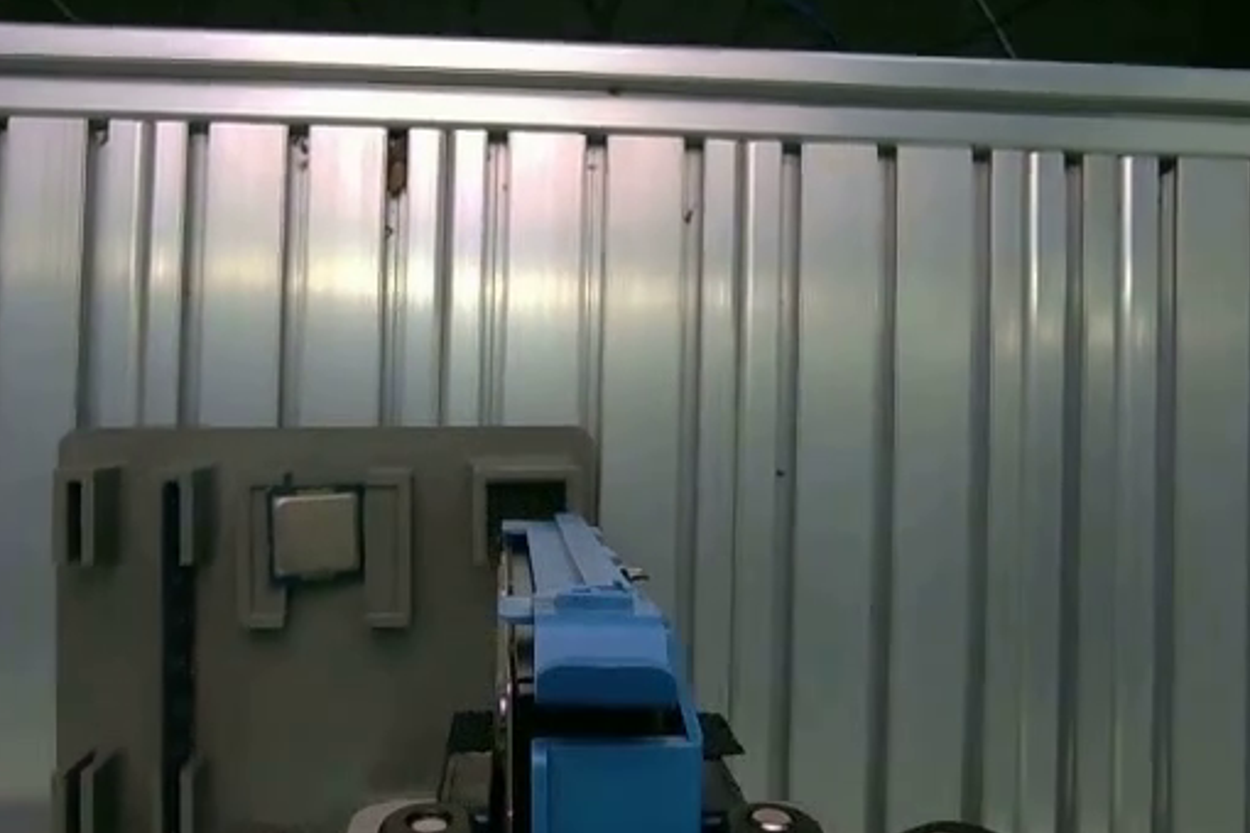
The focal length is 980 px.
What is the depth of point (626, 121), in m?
0.39
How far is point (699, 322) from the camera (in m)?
0.40
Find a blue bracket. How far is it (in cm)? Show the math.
Position in the image: (613, 797)
Edge pixels: (532, 745), (696, 729)
Size in the image = sqrt((696 - 532)^2 + (745 - 729)^2) = 165 px
Real size: about 2.0 cm
Distance from the camera = focal length * real size / size in the image = 980 * 2.0 / 165 = 11.9 cm
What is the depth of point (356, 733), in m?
0.38
